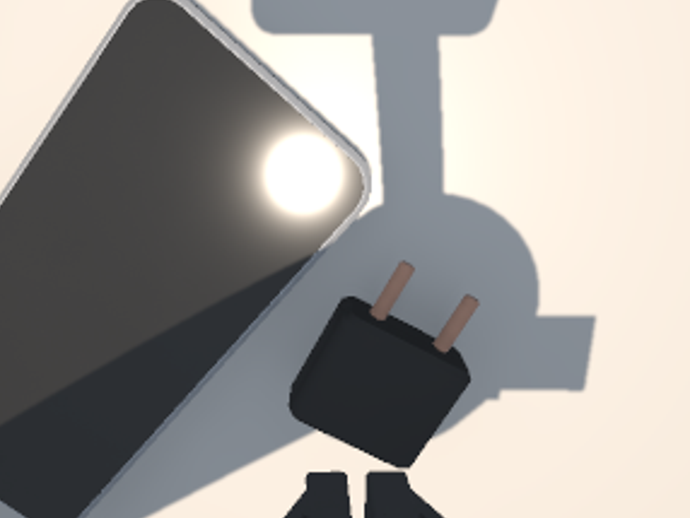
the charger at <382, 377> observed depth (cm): 15.5
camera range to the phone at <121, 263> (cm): 15.8
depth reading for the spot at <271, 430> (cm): 18.1
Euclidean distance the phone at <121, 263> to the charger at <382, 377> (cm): 7.4
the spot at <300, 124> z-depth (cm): 15.0
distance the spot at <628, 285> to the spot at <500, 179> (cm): 4.6
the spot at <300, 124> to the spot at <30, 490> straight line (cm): 13.5
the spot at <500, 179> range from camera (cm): 16.3
